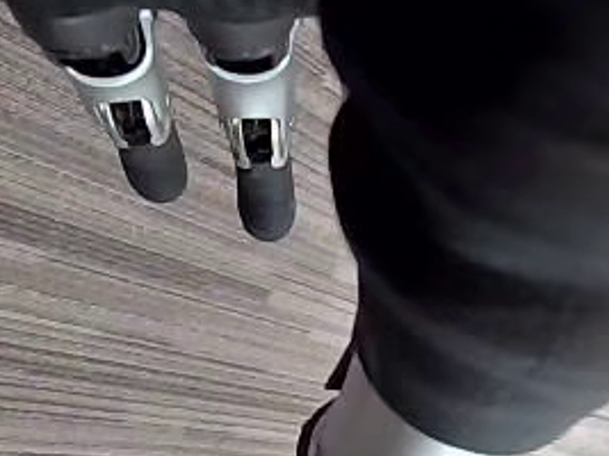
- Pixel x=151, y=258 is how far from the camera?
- 77.9 centimeters
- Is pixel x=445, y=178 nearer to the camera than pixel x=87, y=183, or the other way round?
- pixel x=445, y=178
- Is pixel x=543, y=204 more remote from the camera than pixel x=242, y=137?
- no
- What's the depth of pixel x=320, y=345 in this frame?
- 98.2 centimeters
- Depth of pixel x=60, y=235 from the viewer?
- 70.8 centimeters
